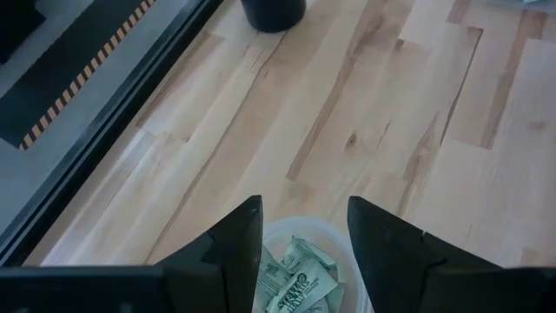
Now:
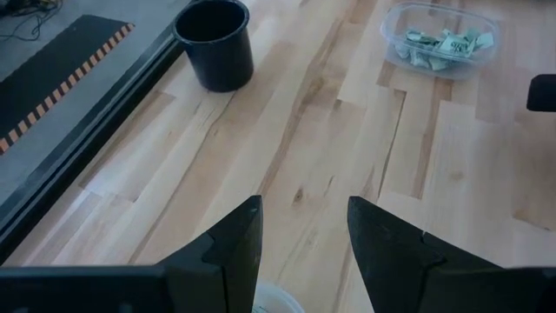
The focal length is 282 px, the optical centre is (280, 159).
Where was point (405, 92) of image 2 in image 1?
[481, 30]
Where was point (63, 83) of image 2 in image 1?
[113, 37]
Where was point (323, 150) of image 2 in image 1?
[380, 94]
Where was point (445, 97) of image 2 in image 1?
[533, 35]
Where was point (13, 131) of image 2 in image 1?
[73, 84]
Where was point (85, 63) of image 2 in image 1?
[131, 16]
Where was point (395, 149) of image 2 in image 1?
[464, 95]
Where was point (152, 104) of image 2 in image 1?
[201, 46]
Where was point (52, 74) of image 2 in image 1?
[102, 28]
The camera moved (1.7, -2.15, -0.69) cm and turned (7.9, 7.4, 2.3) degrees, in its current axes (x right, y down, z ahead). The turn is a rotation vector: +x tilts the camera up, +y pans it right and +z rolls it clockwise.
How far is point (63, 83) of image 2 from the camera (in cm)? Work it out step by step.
In image 1: (113, 37)
Lens distortion: small
With the camera's turn undone = (113, 37) rotated by (-7.9, -7.4, -2.3) degrees = (65, 80)
Disparity in y = 80 - 83 = -3 px, too small to triangulate
Depth ~ 172.9 cm
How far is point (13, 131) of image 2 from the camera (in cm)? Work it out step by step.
In image 1: (73, 84)
Lens distortion: small
With the camera's turn undone = (73, 84) rotated by (-7.9, -7.4, -2.3) degrees = (15, 128)
Disparity in y = 128 - 131 = -3 px, too small to triangulate
Depth ~ 156.9 cm
